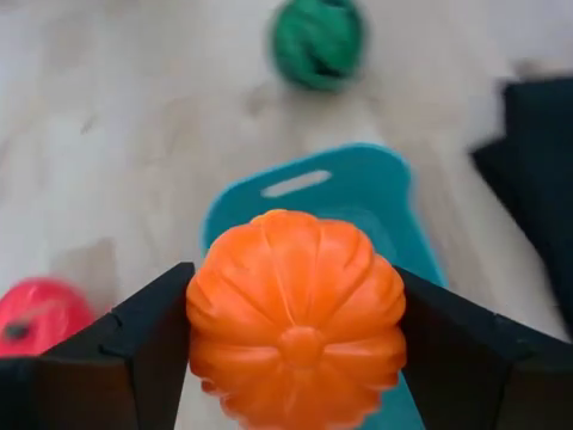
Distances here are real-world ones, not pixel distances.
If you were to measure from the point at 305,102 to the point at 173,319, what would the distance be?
0.205m

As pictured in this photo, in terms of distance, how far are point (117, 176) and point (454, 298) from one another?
23.4 centimetres

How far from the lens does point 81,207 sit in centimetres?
25.3

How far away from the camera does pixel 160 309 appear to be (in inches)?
2.99

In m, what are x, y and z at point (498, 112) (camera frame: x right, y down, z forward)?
(0.127, -0.061, 0.240)

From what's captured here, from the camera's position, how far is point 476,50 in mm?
255

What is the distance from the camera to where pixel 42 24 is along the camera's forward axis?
310 millimetres

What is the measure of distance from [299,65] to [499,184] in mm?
132

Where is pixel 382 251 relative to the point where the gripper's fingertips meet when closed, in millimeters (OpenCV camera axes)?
(50, 0, 108)

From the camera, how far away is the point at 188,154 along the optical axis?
25.6 cm

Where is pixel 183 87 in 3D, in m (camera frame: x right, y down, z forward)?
(-0.074, -0.091, 0.273)

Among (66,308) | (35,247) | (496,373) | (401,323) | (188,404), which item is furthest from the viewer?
(35,247)

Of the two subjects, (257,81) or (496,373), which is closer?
(496,373)

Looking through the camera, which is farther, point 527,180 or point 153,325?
point 527,180

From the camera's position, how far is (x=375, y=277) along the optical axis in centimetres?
7.9

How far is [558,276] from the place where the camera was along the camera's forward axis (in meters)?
0.198

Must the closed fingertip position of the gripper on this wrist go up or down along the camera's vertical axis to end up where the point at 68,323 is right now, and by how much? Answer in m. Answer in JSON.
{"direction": "down", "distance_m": 0.032}

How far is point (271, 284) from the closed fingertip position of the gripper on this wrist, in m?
0.037

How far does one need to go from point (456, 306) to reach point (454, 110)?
0.637 ft

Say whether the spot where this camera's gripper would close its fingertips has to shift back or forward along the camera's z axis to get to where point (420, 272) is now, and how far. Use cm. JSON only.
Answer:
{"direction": "forward", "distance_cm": 8.8}

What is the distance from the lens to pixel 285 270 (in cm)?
7.5

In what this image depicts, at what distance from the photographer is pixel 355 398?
0.241 feet

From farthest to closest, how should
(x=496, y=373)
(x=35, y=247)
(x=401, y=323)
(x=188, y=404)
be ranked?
(x=35, y=247) > (x=188, y=404) > (x=401, y=323) > (x=496, y=373)

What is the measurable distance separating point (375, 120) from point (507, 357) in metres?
0.203

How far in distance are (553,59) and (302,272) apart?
0.258 metres

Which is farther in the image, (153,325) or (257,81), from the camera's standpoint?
(257,81)

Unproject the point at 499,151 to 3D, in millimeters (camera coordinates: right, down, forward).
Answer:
(120, -36, 226)
